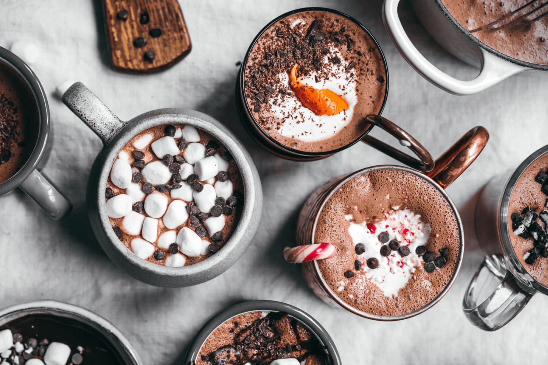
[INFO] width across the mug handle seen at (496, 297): 3.7 centimetres
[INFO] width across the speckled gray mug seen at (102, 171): 9.4 centimetres
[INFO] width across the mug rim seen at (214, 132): 9.3 centimetres
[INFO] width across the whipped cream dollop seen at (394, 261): 4.2 centimetres
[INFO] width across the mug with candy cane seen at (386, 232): 9.6 centimetres
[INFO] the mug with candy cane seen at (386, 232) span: 14.1 centimetres
